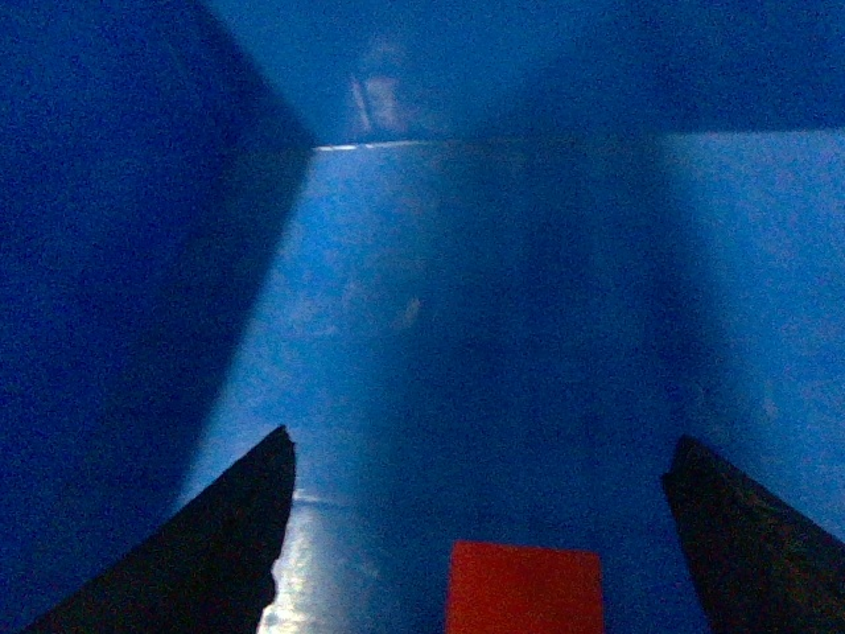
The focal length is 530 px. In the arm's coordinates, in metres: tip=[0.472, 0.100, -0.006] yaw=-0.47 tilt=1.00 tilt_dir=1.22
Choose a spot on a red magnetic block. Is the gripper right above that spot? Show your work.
Red magnetic block: at (506, 588)
Spot straight below the gripper: (507, 513)
Error right in the image ≈ 0.003 m
Error up in the image ≈ -0.023 m
Image right, in the arm's axes = (cos(yaw), sin(yaw)) = (cos(-0.47), sin(-0.47)) = (0.892, -0.453)
Image up, in the arm's axes = (-sin(yaw), cos(yaw)) = (0.453, 0.892)
Move = error right × image right + error up × image up = 0.003 × (0.892, -0.453) + (-0.023) × (0.453, 0.892) = (-0.008, -0.022) m
New position = tip + move = (0.472, 0.100) + (-0.008, -0.022) = (0.464, 0.078) m
Distance to move = √((-0.008)² + (-0.022)²) = 0.023 m
Lined up (within 0.02 m)? 0.023 ≥ 0.02, so no
